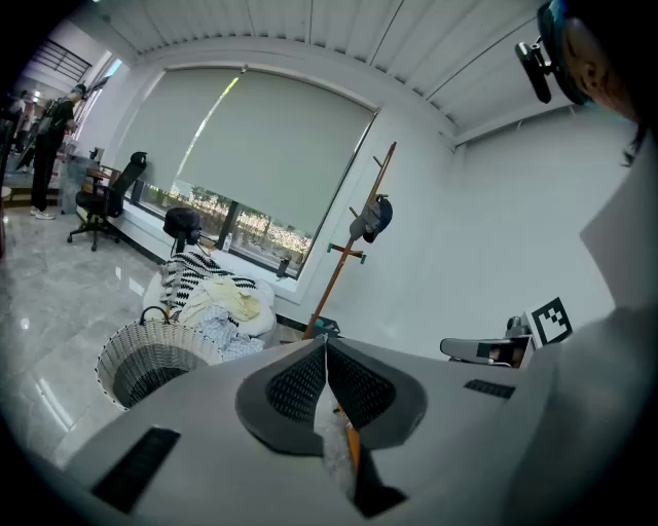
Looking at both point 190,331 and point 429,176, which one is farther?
point 429,176

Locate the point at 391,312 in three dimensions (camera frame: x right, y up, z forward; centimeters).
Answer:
(72.2, -52.6, 155.9)

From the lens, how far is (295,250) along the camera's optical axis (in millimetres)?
1673

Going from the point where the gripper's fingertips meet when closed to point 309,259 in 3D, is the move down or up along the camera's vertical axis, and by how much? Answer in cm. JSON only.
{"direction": "up", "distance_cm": 9.7}

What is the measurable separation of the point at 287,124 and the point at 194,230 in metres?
1.417

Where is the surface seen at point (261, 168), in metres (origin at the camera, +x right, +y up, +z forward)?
(-0.613, 0.936, 1.318)

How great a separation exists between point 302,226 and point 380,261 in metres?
0.835

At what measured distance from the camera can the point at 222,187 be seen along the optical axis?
4.261ft

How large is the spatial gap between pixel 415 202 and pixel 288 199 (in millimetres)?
1288

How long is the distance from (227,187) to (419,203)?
1.962m

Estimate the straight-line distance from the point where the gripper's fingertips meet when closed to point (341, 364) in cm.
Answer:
2.6

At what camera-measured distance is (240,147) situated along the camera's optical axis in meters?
1.239

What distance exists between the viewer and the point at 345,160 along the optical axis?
1400 mm

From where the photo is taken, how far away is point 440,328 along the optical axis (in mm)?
1129

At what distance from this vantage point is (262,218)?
5.100 ft

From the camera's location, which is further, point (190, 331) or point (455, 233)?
point (455, 233)

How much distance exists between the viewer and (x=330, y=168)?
4.601ft

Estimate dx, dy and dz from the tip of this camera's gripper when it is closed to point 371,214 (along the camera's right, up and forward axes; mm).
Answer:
(261, 340, 729)

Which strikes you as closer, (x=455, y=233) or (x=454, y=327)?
(x=454, y=327)

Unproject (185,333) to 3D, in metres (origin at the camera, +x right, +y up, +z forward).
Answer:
(-0.561, -0.280, 0.471)

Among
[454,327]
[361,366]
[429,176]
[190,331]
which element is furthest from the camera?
[429,176]

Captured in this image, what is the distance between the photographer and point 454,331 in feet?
3.298

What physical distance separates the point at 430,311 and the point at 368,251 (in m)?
0.851

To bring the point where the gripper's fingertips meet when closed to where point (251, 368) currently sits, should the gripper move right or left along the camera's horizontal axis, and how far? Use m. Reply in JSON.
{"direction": "left", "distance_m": 0.046}

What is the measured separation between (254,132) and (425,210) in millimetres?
1953

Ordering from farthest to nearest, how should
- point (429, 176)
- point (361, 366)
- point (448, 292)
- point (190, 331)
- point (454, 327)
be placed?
point (429, 176)
point (448, 292)
point (454, 327)
point (190, 331)
point (361, 366)

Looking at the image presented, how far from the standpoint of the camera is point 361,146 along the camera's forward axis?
1.261 meters
